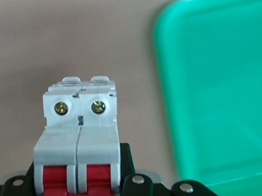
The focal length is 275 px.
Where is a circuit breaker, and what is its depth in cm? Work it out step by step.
Pixel: (78, 152)
Endpoints: (34, 150), (120, 150)
Size in pixels = 120 - 34 = 86 px
Real size ≈ 3.6 cm
Depth = focal length × real size / size in pixels = 275 × 3.6 / 86 = 11.5 cm
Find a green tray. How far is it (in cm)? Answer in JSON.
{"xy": [243, 100], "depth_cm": 31.6}
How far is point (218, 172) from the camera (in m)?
0.338
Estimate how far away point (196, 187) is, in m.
0.107
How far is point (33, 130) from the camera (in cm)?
31.3
